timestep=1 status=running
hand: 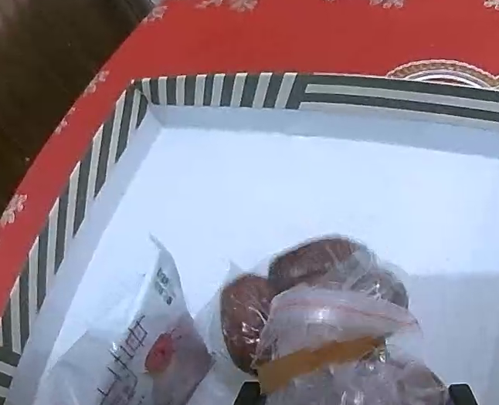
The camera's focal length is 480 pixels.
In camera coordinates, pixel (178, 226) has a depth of 21.8 centimetres.
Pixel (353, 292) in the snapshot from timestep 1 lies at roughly 10.7 centimetres from the camera.
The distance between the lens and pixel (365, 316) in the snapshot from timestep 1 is 10.3 centimetres.
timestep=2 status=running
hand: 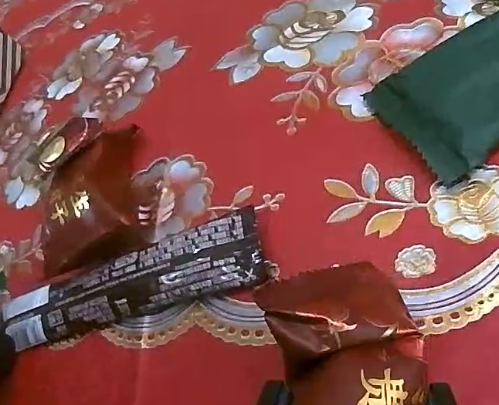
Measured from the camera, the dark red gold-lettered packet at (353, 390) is 9.8 centimetres away.
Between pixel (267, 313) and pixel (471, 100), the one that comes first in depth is pixel (267, 313).
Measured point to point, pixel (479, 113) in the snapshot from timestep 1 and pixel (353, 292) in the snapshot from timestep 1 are 9.6 centimetres apart.
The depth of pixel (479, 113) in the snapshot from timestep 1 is 15.8 centimetres.
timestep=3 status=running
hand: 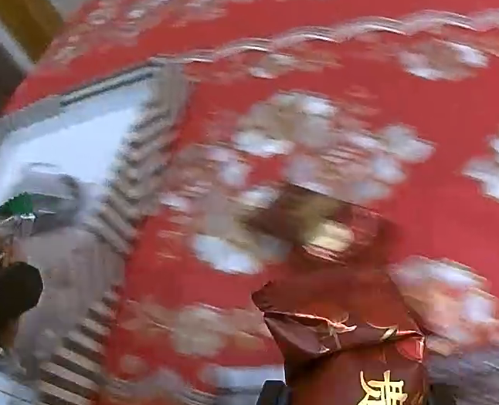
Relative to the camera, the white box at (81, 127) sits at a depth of 39.6 centimetres.
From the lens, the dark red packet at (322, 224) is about 19.7 centimetres away.
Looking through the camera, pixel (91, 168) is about 35.0 centimetres away.
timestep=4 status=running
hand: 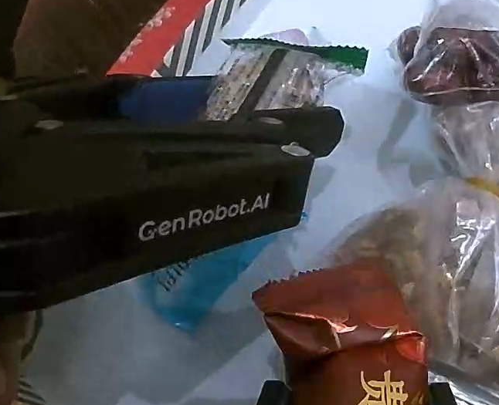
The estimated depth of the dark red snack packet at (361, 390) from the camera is 9.5 centimetres.
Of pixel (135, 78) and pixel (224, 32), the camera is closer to pixel (135, 78).
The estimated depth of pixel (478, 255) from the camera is 12.1 centimetres.
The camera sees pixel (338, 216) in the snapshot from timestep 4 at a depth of 19.0 centimetres.
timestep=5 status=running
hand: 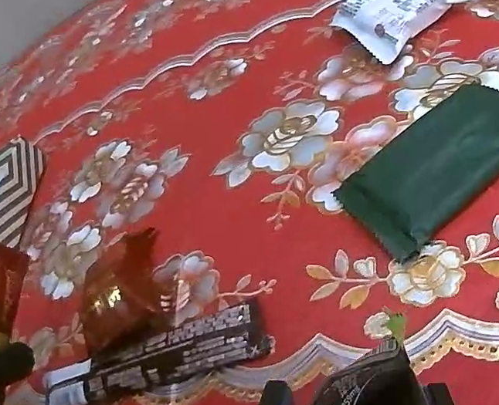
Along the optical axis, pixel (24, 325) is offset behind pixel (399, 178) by 9.8 centimetres.
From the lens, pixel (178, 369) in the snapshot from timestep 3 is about 22.2 centimetres away.
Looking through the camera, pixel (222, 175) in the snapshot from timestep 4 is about 9.3 centimetres away.
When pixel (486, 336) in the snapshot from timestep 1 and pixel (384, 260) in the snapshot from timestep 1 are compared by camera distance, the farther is pixel (384, 260) in the snapshot from timestep 1.
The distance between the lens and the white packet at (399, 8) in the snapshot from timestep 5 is 25.0 centimetres.
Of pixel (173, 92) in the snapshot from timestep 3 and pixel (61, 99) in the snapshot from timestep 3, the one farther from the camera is pixel (61, 99) in the snapshot from timestep 3.
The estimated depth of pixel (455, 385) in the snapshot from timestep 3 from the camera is 15.5 centimetres.
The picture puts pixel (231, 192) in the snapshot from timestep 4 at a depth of 9.6 centimetres.
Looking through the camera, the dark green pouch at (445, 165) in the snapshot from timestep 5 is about 18.8 centimetres away.
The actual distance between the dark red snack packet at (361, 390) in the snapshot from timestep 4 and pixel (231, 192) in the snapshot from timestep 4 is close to 5.1 centimetres.
